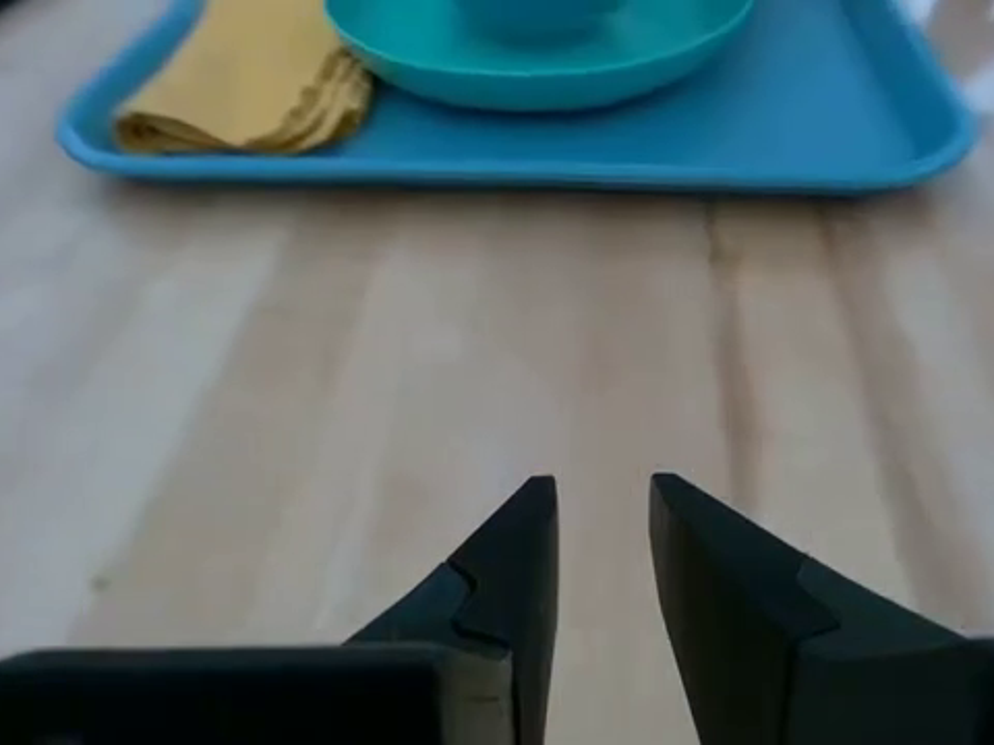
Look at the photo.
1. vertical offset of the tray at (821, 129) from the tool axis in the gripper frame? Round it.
6cm up
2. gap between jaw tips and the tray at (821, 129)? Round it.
approximately 31cm
